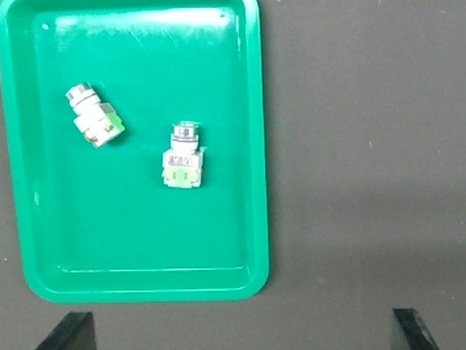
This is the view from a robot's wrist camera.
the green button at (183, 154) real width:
0.04 meters.
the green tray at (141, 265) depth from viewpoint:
0.57 meters.
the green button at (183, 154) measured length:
0.07 meters.
